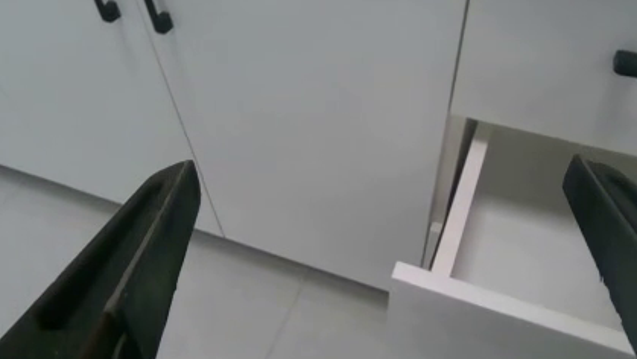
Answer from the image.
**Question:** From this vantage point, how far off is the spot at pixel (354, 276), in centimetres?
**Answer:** 82.7 cm.

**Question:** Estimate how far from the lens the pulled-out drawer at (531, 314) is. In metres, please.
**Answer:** 0.389 m.

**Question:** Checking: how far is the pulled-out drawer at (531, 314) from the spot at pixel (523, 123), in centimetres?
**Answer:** 19.8 cm.

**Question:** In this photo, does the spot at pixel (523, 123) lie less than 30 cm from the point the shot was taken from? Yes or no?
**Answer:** No.

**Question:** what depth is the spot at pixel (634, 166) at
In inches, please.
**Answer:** 27.2 in.

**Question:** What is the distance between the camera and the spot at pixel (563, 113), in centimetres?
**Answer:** 47.1 cm.

